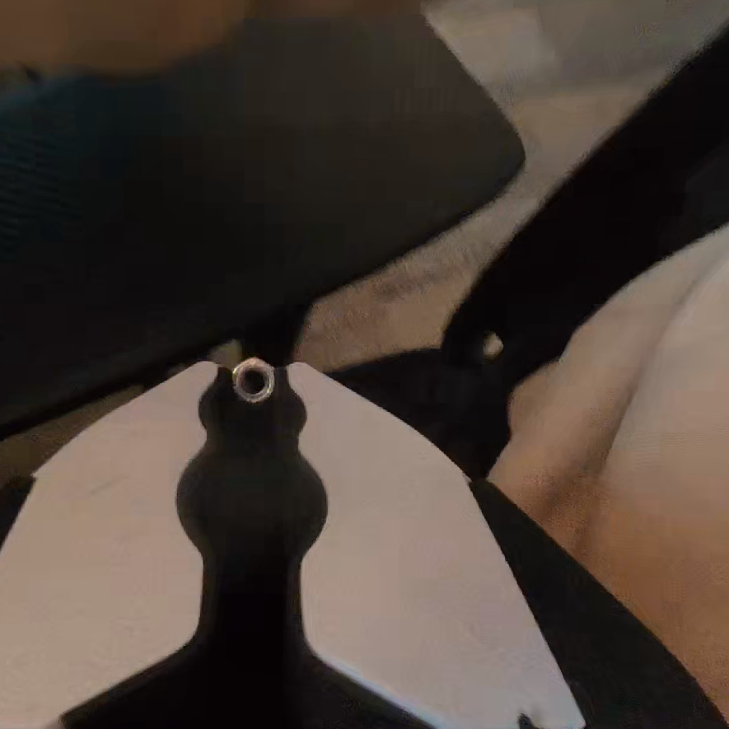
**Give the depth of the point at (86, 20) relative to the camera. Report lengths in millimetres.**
111 mm

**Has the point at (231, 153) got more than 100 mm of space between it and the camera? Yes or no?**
yes

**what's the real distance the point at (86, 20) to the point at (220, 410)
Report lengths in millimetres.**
70 mm

